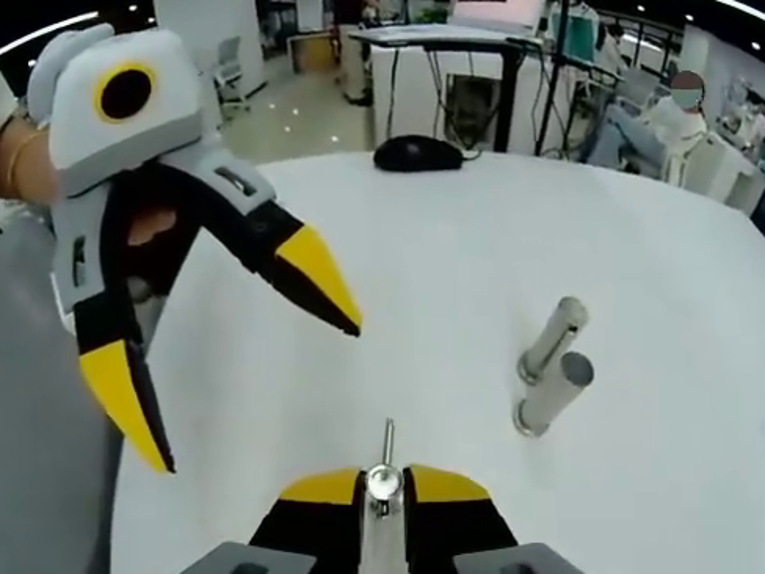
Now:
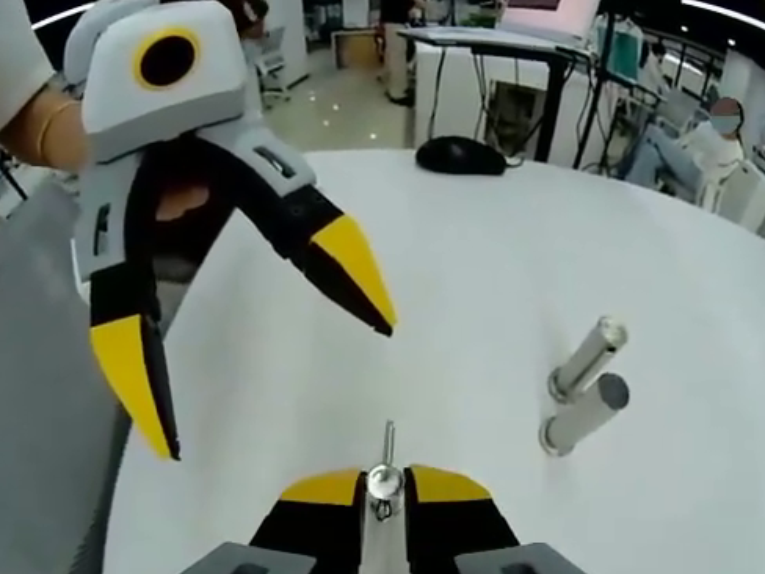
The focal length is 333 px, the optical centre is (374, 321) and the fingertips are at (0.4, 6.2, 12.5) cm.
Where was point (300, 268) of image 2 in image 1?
[268, 281]
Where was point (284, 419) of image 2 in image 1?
[270, 425]
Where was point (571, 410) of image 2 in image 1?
[539, 391]
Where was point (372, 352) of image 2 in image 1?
[346, 353]
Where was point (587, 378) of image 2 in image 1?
[553, 359]
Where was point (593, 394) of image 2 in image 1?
[558, 374]
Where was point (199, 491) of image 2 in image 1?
[197, 499]
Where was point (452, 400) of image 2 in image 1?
[426, 393]
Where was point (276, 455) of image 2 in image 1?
[267, 460]
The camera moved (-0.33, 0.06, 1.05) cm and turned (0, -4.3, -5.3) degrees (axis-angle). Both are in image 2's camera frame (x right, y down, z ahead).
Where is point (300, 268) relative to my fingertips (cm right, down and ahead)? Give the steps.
Same point in image 1: (268, 281)
Lens distortion: small
Corrected for the turn = (268, 281) rotated by (0, 4.3, 5.3) degrees = (299, 274)
Shift in y = 274 - 268 = 6 px, too small to triangulate
Depth by eye ≈ 13.1 cm
Right of the camera = (x - centre x) * depth / focal length = (300 - 374) * 13.1 / 333 = -2.9 cm
Down from the camera = (y - centre y) * depth / focal length = (268 - 321) * 13.1 / 333 = -2.1 cm
From the fingertips = (right, down, depth) - fingertips = (-2.9, -2.1, 13.1) - (0.4, 6.2, 12.5) = (-3.3, -8.3, 0.6) cm
If I closed now, would that point be between the fingertips? no
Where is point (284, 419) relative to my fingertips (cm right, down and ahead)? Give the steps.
Same point in image 1: (270, 425)
Lens distortion: small
Corrected for the turn = (270, 425) rotated by (0, 4.3, 5.3) degrees = (288, 414)
Shift in y = 414 - 419 = -5 px, too small to triangulate
Depth by eye ≈ 18.6 cm
Right of the camera ≈ -5.3 cm
Down from the camera ≈ 5.8 cm
From the fingertips = (right, down, depth) - fingertips = (-5.3, 5.8, 18.6) - (0.4, 6.2, 12.5) = (-5.7, -0.4, 6.1) cm
If I closed now, would that point be between the fingertips? no
